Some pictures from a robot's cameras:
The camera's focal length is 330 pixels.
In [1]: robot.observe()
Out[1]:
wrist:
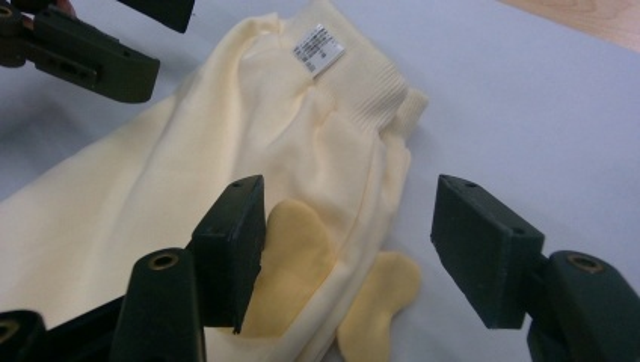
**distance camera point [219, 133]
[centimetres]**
About 16.0 centimeters.

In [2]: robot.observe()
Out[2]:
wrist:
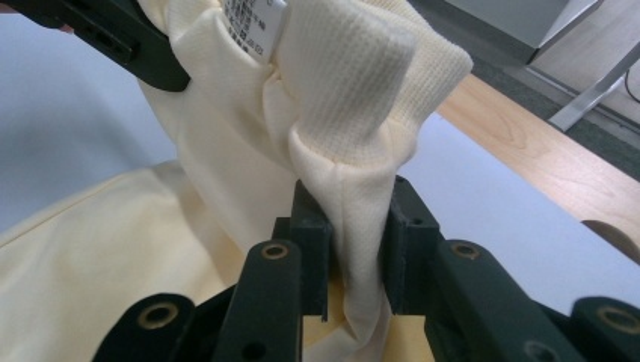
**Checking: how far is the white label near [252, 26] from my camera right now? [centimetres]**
Close to 7.9 centimeters.

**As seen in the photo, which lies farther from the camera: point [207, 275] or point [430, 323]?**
Point [207, 275] is the farther one.

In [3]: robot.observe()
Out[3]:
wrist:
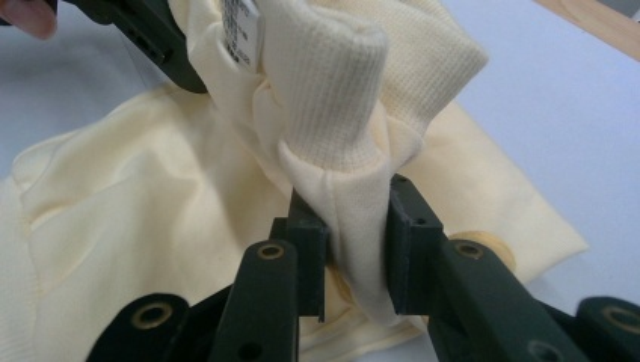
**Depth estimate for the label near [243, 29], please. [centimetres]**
7.7 centimeters or so.

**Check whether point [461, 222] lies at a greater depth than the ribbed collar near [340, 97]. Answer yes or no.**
Yes.

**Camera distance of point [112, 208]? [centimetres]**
Point [112, 208] sits about 14.1 centimeters away.

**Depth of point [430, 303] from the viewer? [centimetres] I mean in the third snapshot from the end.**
Roughly 13.3 centimeters.

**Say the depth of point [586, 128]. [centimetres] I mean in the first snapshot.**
Estimated at 16.0 centimeters.

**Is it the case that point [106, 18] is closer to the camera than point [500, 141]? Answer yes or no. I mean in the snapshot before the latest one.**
Yes.

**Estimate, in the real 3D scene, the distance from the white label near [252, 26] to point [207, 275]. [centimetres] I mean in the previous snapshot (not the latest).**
My estimate is 13.7 centimeters.

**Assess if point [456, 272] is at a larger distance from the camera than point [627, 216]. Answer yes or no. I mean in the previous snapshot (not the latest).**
No.

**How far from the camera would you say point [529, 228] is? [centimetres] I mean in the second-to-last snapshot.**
It's about 21.6 centimeters away.

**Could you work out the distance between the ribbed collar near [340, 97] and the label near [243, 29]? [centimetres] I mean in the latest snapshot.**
That's roughly 3.1 centimeters.

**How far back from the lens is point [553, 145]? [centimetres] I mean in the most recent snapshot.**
The camera is 18.9 centimeters from point [553, 145].

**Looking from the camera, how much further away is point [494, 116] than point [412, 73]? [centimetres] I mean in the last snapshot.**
12.3 centimeters.

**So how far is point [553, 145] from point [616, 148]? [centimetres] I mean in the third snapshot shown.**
Somewhere around 3.7 centimeters.

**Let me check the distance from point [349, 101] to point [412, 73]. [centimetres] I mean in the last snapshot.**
About 2.3 centimeters apart.

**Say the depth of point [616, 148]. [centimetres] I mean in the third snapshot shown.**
Roughly 18.9 centimeters from the viewpoint.

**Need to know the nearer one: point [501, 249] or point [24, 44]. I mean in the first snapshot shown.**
Pretty sure it's point [501, 249].

